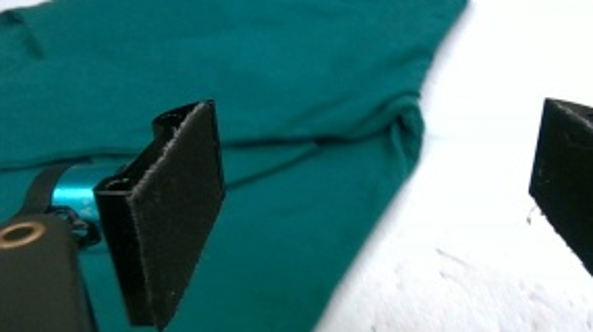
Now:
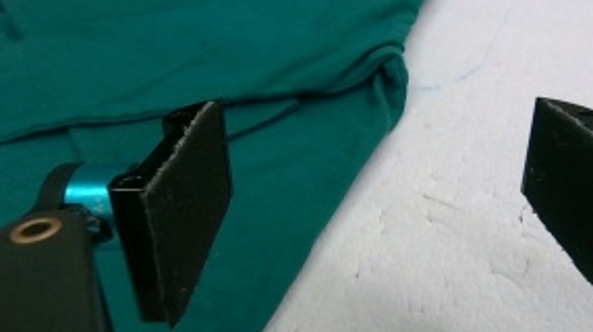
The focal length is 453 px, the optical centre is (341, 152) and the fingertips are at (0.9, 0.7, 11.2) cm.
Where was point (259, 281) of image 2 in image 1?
[280, 330]
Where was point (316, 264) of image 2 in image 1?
[334, 315]
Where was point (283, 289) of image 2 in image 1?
out of view
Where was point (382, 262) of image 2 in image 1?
[397, 317]
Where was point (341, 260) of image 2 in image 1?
[357, 313]
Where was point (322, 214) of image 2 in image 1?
[339, 263]
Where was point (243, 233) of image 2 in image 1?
[264, 279]
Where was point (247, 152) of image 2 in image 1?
[267, 194]
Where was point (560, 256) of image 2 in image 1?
[565, 320]
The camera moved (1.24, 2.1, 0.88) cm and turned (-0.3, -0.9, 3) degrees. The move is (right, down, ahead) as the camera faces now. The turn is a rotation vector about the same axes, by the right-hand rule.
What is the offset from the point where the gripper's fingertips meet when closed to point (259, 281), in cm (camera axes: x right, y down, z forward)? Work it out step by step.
In image 1: (280, 330)
Lens distortion: small
Corrected for the turn = (280, 330) rotated by (0.3, 0.9, -3) degrees = (297, 330)
Parallax in y = 330 - 281 = 49 px
Pixels from centre = 330 - 152 = 178 px
Depth = (focal length · move down - pixels from centre · move ahead) / parallax = (453 · 2.1 - 178 · 0.88) / 49 = (951.3 - 156.64) / 49 = 794.66 / 49 = 16.2 cm
Right of the camera = (x - centre x) · depth / focal length = (259 - 341) · 16.2 / 453 = -2.9 cm
Down from the camera = (y - centre y) · depth / focal length = (281 - 152) · 16.2 / 453 = 4.6 cm
From the fingertips = (right, down, depth) - fingertips = (-2.9, 4.6, 16.2) - (0.9, 0.7, 11.2) = (-3.8, 3.9, 5.0) cm
Between the fingers? no
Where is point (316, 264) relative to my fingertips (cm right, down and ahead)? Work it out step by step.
In image 1: (334, 315)
Lens distortion: small
Corrected for the turn = (334, 315) rotated by (0.3, 0.9, -3) degrees = (350, 312)
Parallax in y = 312 - 264 = 48 px
Pixels from centre = 312 - 152 = 160 px
Depth = (focal length · move down - pixels from centre · move ahead) / parallax = (453 · 2.1 - 160 · 0.88) / 48 = (951.3 - 140.8) / 48 = 810.5 / 48 = 16.9 cm
Right of the camera = (x - centre x) · depth / focal length = (316 - 341) · 16.9 / 453 = -0.9 cm
Down from the camera = (y - centre y) · depth / focal length = (264 - 152) · 16.9 / 453 = 4.2 cm
From the fingertips = (right, down, depth) - fingertips = (-0.9, 4.2, 16.9) - (0.9, 0.7, 11.2) = (-1.8, 3.5, 5.7) cm
Between the fingers? no
